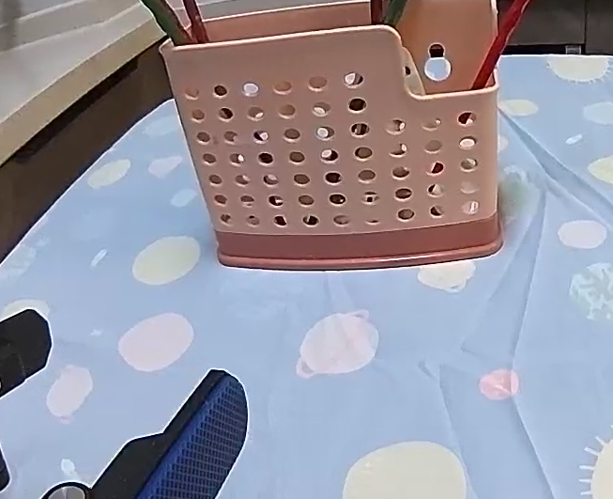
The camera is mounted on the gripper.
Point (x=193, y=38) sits 34.0 cm from the camera.
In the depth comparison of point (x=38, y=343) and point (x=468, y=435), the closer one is point (x=38, y=343).
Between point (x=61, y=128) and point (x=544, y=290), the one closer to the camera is point (x=544, y=290).
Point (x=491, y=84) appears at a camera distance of 29.8 cm.
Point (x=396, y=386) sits 27.3 cm from the camera.
